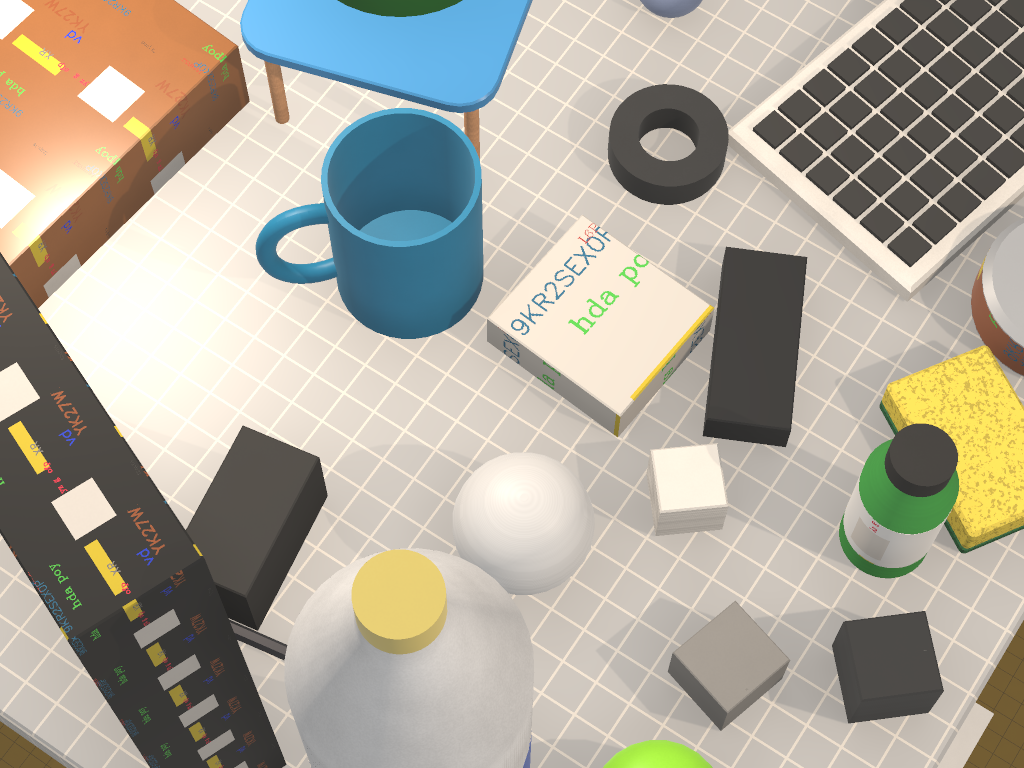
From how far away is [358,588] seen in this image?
639 mm

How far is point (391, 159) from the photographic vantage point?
100.1cm

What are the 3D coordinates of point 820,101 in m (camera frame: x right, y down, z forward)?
(0.162, -0.149, 1.063)

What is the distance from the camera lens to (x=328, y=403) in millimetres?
1007

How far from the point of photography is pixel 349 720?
2.226 feet

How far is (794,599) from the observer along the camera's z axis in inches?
37.99

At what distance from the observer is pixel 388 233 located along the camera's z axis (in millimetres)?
1043

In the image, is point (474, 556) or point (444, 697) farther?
point (474, 556)

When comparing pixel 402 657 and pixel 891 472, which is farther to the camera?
pixel 891 472

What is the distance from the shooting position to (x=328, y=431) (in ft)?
3.28

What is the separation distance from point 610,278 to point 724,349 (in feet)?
0.22

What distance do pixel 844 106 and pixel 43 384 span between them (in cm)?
51.4

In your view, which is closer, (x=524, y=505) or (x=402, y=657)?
(x=402, y=657)

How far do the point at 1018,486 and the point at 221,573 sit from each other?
37.8 cm

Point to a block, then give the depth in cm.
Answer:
(887, 667), 91.1 cm

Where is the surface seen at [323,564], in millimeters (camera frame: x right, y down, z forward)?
(-91, 87, 971)

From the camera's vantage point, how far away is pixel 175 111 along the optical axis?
102.0 cm

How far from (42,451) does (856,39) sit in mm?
561
